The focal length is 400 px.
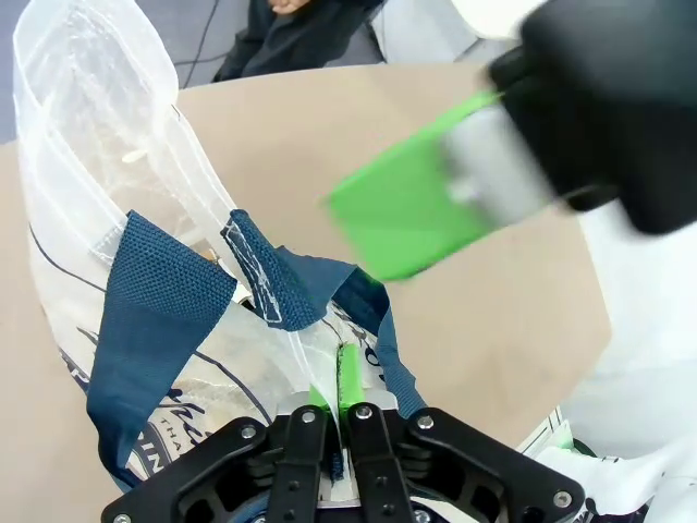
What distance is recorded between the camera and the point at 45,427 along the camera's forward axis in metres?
0.268

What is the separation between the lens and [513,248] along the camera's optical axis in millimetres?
566

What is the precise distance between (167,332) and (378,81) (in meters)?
0.511

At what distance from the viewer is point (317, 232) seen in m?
0.433

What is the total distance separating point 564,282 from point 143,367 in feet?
2.166

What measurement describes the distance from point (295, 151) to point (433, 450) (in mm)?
403

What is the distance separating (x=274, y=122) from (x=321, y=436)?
0.414 metres

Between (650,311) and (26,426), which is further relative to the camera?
(650,311)

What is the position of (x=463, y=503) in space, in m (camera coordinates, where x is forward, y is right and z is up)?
(0.087, 0.030, -0.062)

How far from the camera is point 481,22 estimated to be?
706 millimetres

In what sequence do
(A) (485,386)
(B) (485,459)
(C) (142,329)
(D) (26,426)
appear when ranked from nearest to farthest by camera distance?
(B) (485,459)
(C) (142,329)
(D) (26,426)
(A) (485,386)

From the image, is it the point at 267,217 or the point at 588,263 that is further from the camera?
the point at 588,263

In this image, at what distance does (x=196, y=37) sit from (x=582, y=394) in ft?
6.545

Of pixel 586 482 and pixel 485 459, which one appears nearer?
pixel 485 459

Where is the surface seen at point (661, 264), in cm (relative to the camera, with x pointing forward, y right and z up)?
(74.2, 75.9, 0.6)

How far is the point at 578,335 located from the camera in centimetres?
60.3

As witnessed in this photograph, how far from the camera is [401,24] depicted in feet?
5.385

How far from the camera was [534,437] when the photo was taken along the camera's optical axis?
68.4 centimetres

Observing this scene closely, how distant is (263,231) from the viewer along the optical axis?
0.408 m

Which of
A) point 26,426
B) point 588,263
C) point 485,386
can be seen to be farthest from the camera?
point 588,263

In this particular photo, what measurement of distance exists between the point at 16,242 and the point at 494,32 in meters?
0.918

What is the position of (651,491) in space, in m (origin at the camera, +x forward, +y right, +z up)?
(0.452, 0.527, -0.391)

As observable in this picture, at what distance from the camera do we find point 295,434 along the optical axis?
96 mm
